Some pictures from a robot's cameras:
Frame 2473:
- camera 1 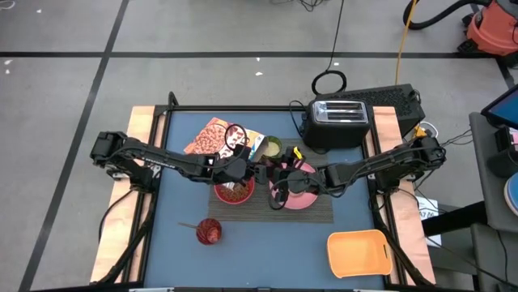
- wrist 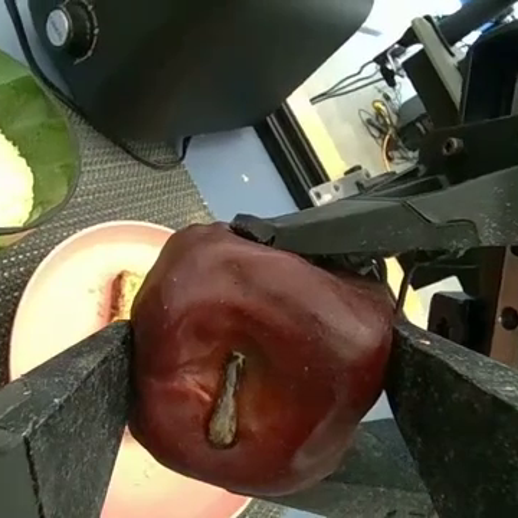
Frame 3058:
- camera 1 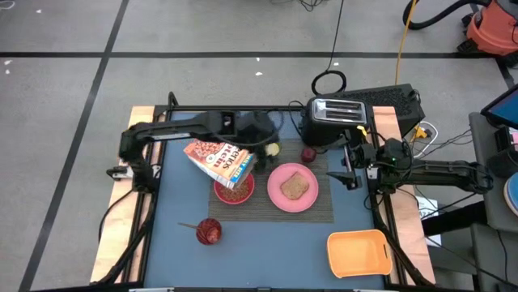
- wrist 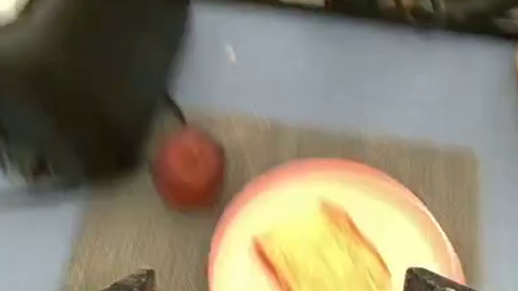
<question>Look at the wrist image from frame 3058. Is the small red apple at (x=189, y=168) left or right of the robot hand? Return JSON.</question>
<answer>{"value": "left"}</answer>
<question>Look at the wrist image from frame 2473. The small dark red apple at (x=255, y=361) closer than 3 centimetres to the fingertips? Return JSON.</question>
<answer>{"value": true}</answer>
